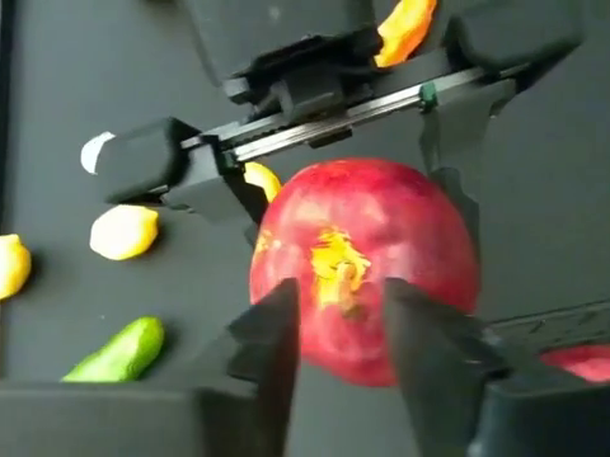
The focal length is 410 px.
> Distance of the apple @ <342, 323> from the lens?
around 122 millimeters
